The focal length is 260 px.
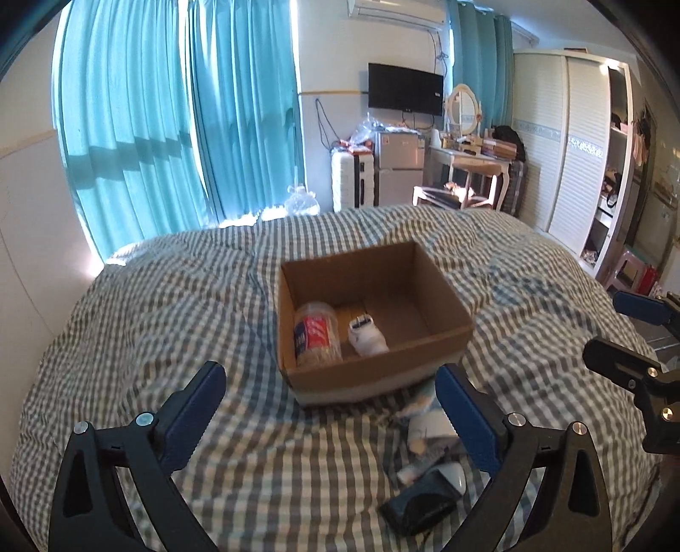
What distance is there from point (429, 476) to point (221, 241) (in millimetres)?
669

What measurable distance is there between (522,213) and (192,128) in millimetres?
3315

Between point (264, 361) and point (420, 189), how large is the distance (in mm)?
1673

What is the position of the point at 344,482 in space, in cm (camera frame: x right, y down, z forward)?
(1.4, 19.1, 21.1)

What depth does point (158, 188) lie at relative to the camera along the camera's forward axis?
1203 mm

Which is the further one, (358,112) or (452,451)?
(358,112)

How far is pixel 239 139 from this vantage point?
6.204ft

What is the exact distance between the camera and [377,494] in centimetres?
20.8

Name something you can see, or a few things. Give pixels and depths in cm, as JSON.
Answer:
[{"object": "floss jar", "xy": [317, 333], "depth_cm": 33.6}, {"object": "cardboard box", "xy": [442, 288], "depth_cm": 33.0}]

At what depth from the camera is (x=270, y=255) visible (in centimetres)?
55.2

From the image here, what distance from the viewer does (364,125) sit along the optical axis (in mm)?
1814

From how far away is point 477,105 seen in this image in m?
1.761

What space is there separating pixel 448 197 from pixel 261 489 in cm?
182.6

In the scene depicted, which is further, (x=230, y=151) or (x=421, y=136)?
(x=230, y=151)

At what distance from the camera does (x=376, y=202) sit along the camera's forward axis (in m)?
2.014

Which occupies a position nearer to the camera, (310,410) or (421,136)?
(310,410)

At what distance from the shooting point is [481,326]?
14.25 inches

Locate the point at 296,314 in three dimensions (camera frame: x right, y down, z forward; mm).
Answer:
(-49, 34, 377)
